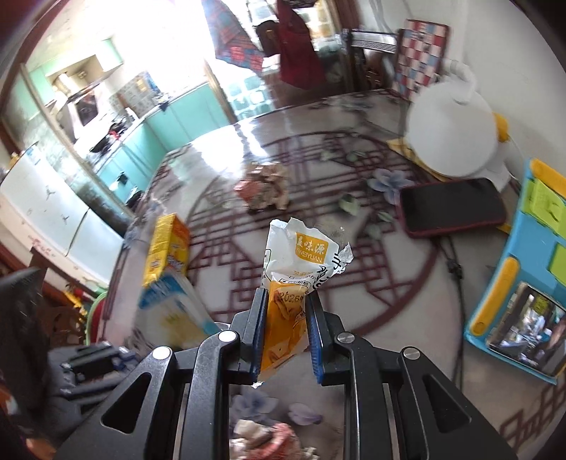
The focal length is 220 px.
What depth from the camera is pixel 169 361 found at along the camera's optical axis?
0.06 metres

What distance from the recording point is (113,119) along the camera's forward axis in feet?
5.95

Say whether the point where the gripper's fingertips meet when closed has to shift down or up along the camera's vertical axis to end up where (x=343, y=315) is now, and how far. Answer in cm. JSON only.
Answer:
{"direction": "down", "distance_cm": 4.7}

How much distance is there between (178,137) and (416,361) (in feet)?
10.06

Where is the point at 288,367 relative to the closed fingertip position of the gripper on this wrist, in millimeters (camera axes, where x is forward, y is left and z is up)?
(78, -4, -101)

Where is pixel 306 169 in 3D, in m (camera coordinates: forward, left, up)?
(0.378, -0.040, 0.125)

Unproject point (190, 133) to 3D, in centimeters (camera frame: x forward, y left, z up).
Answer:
(239.3, 119.4, 135.5)

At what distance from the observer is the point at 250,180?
0.32 m

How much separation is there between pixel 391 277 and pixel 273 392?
0.18 meters

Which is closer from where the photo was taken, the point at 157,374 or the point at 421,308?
the point at 157,374

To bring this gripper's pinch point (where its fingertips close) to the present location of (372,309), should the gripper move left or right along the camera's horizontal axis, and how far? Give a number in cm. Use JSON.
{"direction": "right", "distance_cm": 9.6}

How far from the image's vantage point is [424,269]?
8.58 inches

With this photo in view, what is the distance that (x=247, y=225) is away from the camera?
1.123ft

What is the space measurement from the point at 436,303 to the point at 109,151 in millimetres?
2644

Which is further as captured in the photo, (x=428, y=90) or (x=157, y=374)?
(x=428, y=90)

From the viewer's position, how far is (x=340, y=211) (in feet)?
0.99

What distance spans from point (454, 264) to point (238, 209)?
338mm

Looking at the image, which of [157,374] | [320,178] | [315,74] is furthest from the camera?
[315,74]

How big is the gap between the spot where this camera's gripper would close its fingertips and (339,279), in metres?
0.14

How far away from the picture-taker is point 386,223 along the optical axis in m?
0.27

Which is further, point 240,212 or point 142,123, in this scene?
point 142,123

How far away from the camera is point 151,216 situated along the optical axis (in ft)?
1.54

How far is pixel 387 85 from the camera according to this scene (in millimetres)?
600

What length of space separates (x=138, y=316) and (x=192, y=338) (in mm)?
48

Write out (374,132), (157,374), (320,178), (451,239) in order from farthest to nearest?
(374,132) > (320,178) > (451,239) > (157,374)

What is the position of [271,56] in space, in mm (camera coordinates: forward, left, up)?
(751, 59, 849)

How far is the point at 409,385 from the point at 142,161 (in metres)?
2.60
